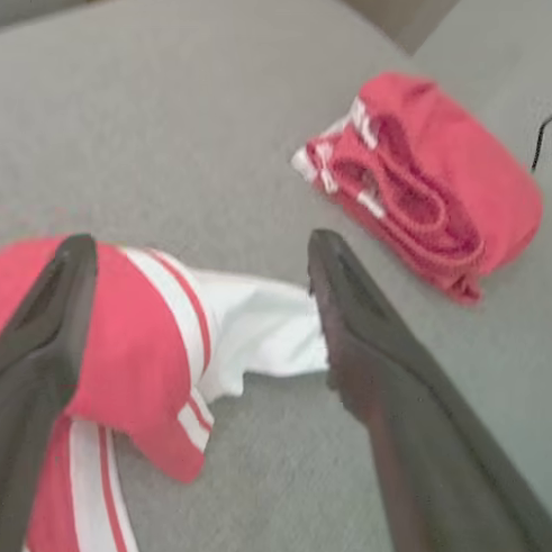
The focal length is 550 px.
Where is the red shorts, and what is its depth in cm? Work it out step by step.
Location: (435, 179)
Endpoints: (348, 111), (514, 258)
Apparent span = √((514 - 348)² + (258 - 111)²) = 222 px
Real span ≈ 14.2 cm
Depth = focal length · real span / apparent span = 550 · 14.2 / 222 = 35.2 cm
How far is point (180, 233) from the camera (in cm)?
30.5
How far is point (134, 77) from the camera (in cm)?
38.0
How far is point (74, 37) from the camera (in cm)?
39.5
